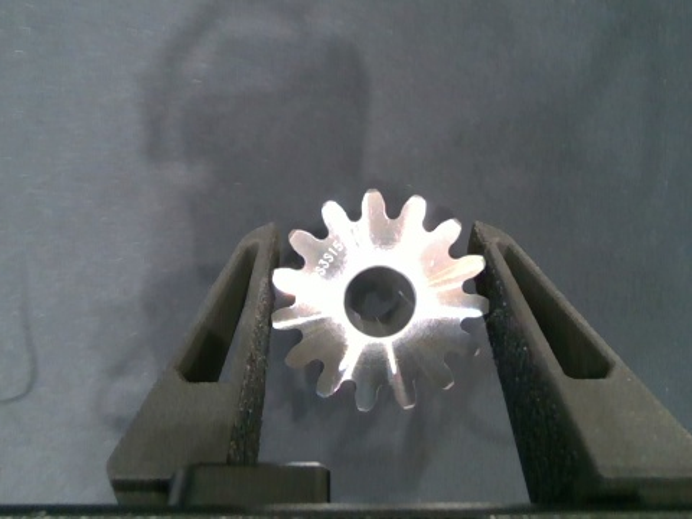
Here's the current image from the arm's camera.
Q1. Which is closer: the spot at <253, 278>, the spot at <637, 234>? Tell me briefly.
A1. The spot at <253, 278> is in front.

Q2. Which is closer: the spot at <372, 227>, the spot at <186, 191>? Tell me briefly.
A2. The spot at <372, 227> is in front.

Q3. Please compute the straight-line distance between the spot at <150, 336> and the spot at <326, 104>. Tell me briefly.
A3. The distance is about 9.1 centimetres.

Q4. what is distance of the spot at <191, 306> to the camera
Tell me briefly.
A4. Estimated at 14.6 centimetres.

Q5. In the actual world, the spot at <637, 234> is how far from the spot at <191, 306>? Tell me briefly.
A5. 15.2 centimetres

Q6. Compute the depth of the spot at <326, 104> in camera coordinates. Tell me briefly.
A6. Approximately 13.4 centimetres.

